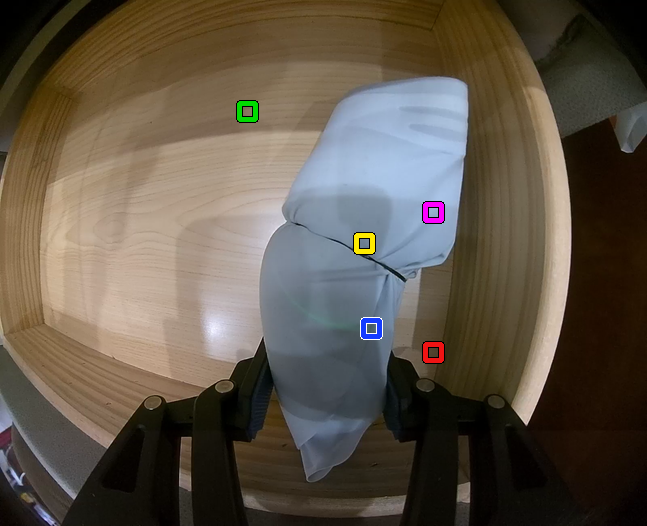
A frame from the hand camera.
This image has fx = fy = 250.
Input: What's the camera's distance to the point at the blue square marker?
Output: I'd say 0.078 m.
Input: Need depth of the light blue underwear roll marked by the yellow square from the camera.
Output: Maybe 0.077 m.
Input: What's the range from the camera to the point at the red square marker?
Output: That's 0.133 m.
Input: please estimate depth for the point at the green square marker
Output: 0.114 m.
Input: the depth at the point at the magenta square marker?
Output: About 0.075 m.
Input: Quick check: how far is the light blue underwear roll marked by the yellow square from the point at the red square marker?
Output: It's about 0.095 m.
